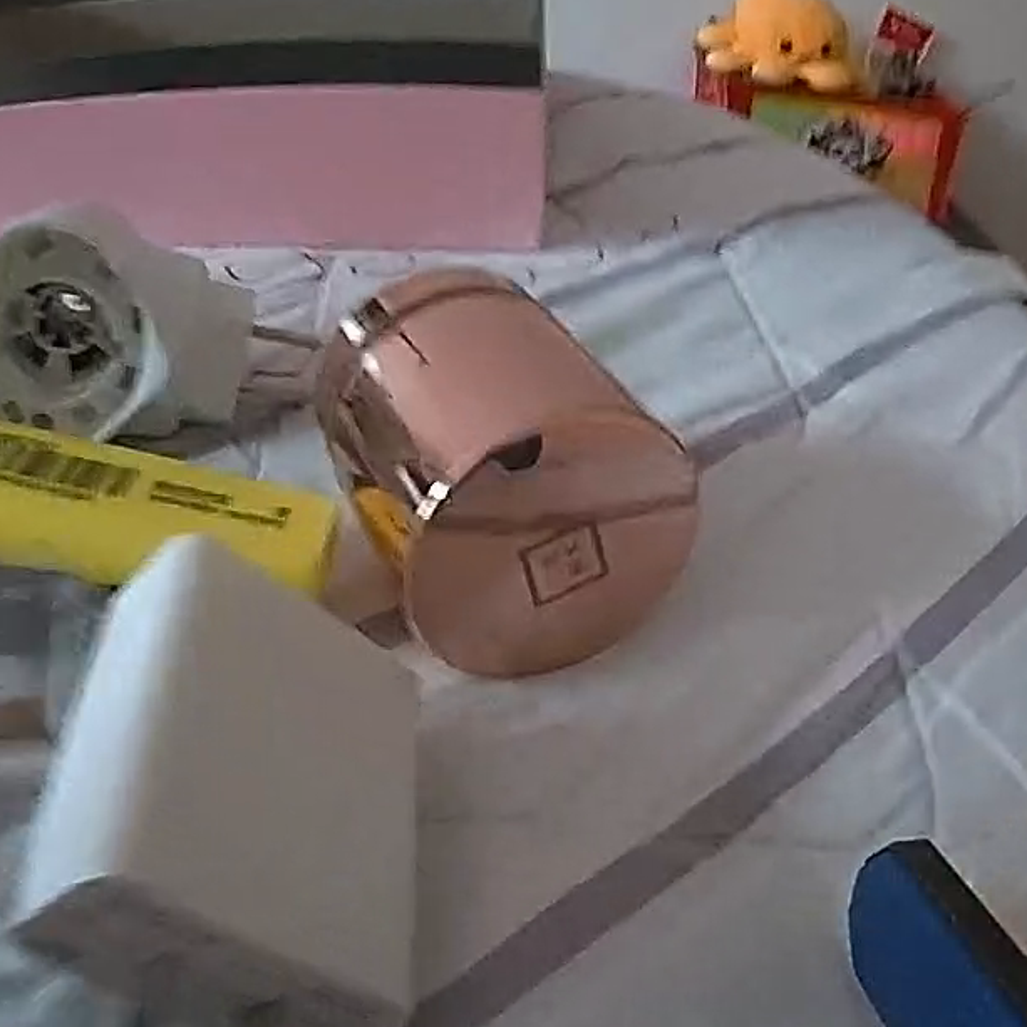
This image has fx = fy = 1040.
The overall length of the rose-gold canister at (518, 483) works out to 6.7 cm.
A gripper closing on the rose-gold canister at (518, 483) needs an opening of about 4.2 cm.
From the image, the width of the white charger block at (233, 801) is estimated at 4.1 cm.
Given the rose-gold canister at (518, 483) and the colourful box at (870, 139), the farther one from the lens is the colourful box.
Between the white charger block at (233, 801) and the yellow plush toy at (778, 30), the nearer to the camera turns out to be the white charger block.
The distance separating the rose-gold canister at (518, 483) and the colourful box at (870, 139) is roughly 120.3 cm.
